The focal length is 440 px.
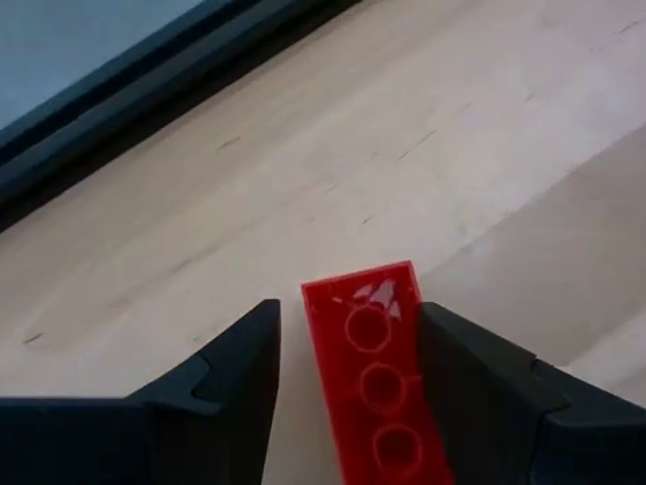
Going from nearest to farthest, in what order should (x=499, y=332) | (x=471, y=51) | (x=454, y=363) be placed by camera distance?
(x=454, y=363), (x=499, y=332), (x=471, y=51)

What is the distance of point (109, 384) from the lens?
13.9 centimetres

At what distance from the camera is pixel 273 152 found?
15.5 centimetres

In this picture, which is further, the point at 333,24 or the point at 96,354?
the point at 333,24

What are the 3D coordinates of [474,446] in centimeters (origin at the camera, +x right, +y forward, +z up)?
(2.6, 7.6, -3.5)

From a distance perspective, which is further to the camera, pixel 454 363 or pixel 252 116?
pixel 252 116

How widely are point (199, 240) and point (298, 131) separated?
0.171ft

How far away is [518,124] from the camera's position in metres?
0.155

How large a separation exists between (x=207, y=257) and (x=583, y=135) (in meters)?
0.135

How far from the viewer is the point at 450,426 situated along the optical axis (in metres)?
0.086

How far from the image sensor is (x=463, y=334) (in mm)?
85

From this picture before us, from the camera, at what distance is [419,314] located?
0.102m

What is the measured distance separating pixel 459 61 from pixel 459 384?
0.124 meters

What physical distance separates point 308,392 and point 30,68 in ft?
0.530

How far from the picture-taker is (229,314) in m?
0.143

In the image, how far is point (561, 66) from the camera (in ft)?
0.524

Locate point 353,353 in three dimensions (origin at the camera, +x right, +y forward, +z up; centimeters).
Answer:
(0.8, 11.9, -3.0)

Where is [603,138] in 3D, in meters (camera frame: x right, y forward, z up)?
(0.095, 0.153, 0.035)

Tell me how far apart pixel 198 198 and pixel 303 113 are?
0.049m

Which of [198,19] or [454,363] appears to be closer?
[454,363]

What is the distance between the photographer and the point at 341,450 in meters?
0.113

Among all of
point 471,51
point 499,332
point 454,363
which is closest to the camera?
point 454,363

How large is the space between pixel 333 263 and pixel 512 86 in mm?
90
